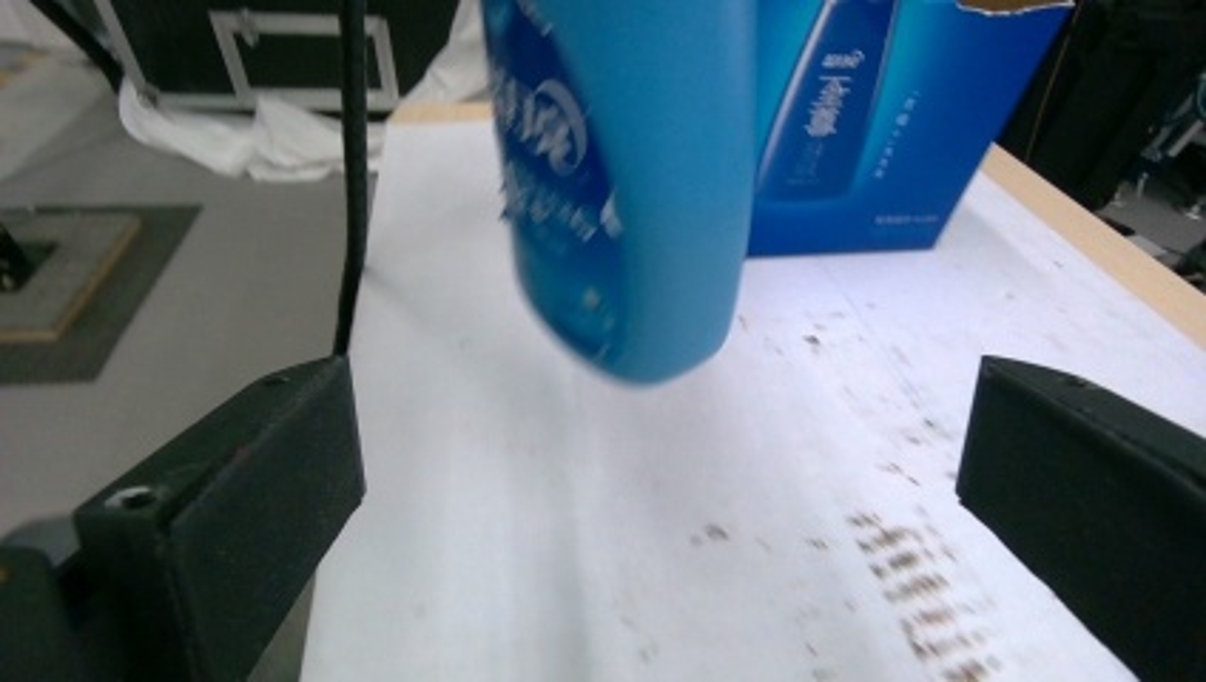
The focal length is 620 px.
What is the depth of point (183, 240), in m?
1.455
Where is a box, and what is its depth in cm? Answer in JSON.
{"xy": [894, 78], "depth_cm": 33.9}
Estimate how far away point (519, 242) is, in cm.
13.5
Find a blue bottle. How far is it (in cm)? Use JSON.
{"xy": [621, 78], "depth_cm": 10.7}
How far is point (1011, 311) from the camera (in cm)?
39.2
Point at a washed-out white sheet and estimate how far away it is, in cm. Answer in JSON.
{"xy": [706, 527], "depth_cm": 26.6}
